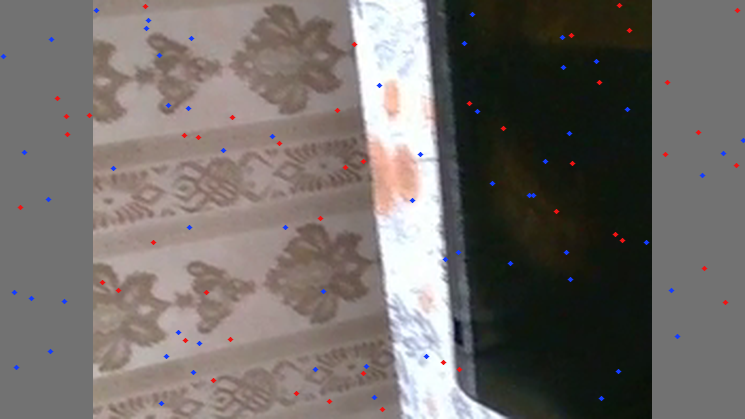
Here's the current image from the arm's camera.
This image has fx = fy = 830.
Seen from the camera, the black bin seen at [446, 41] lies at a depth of 18.1 centimetres.
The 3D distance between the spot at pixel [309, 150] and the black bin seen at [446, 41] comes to 37.4 centimetres.
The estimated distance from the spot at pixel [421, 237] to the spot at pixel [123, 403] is 23.5 centimetres.
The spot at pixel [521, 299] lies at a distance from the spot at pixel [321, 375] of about 39.0 centimetres.
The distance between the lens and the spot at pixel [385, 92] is 43.7 centimetres.
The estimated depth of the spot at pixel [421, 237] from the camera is 42.5 centimetres.
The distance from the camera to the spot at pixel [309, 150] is 55.0 centimetres.
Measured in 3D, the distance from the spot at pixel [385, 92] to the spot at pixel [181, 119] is 14.9 centimetres.
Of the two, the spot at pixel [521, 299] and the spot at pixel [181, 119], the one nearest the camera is the spot at pixel [521, 299].
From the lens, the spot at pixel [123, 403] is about 52.8 centimetres away.
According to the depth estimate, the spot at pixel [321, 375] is 57.2 centimetres from the camera.
